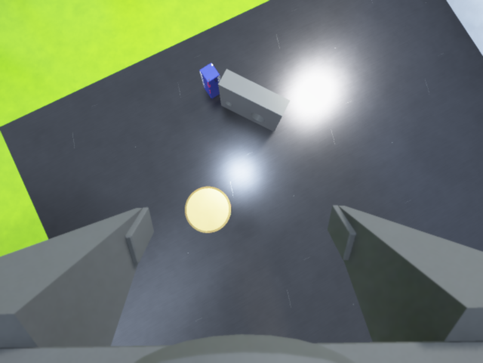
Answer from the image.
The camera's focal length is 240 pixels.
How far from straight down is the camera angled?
About 6 degrees
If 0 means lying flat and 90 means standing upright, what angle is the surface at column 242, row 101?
About 90 degrees
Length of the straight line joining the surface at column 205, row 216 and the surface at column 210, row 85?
About 10 inches
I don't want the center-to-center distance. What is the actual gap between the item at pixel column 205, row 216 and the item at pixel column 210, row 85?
About 7 inches
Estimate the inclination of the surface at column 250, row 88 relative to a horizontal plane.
About 0 degrees
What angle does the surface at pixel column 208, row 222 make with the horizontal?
About 0 degrees
